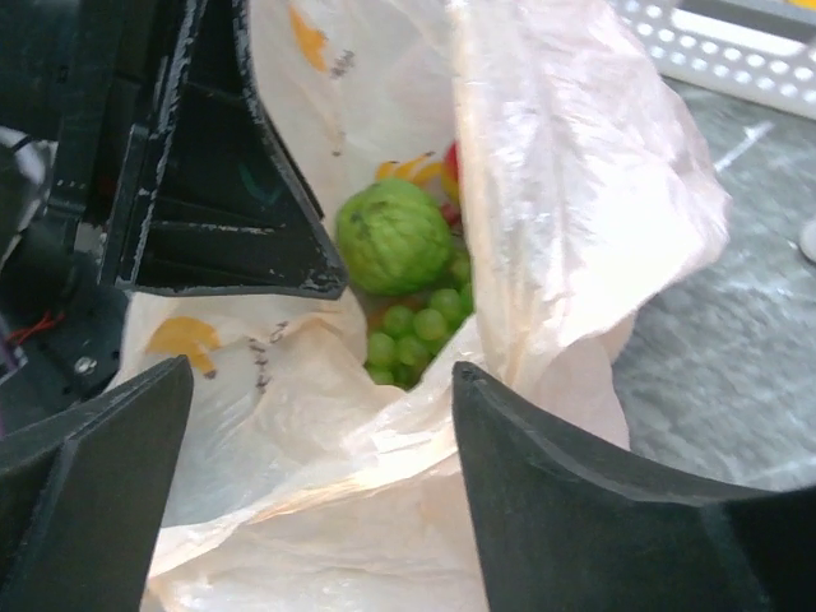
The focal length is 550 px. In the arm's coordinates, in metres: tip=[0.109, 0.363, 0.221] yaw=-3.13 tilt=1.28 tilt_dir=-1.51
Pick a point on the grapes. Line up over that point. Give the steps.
Grapes: at (413, 332)
Where the gripper would land: (384, 467)
Gap right in the picture ≈ 0.023 m
Gap up in the picture ≈ 0.071 m
Picture right, in the arm's axes = (cos(yaw), sin(yaw)) = (cos(-3.13), sin(-3.13)) = (-1.000, -0.012)
Picture up, in the arm's axes = (-sin(yaw), cos(yaw)) = (0.012, -1.000)
Move = gap right × picture right + gap up × picture up = 0.023 × (-1.000, -0.012) + 0.071 × (0.012, -1.000) = (-0.022, -0.071) m
New position = tip + move = (0.109, 0.363) + (-0.022, -0.071) = (0.087, 0.292) m
Distance to move = √((-0.022)² + (-0.071)²) = 0.074 m
Lined up already (within 0.02 m)? 0.074 ≥ 0.02, so no
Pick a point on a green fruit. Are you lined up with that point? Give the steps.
Green fruit: at (393, 235)
Where the gripper would land: (384, 467)
Gap right in the picture ≈ 0.015 m
Gap up in the picture ≈ 0.122 m
Picture right, in the arm's axes = (cos(yaw), sin(yaw)) = (cos(-3.13), sin(-3.13)) = (-1.000, -0.012)
Picture up, in the arm's axes = (-sin(yaw), cos(yaw)) = (0.012, -1.000)
Move = gap right × picture right + gap up × picture up = 0.015 × (-1.000, -0.012) + 0.122 × (0.012, -1.000) = (-0.014, -0.122) m
New position = tip + move = (0.109, 0.363) + (-0.014, -0.122) = (0.095, 0.241) m
Distance to move = √((-0.014)² + (-0.122)²) = 0.123 m
Lined up (within 0.02 m)? 0.123 ≥ 0.02, so no
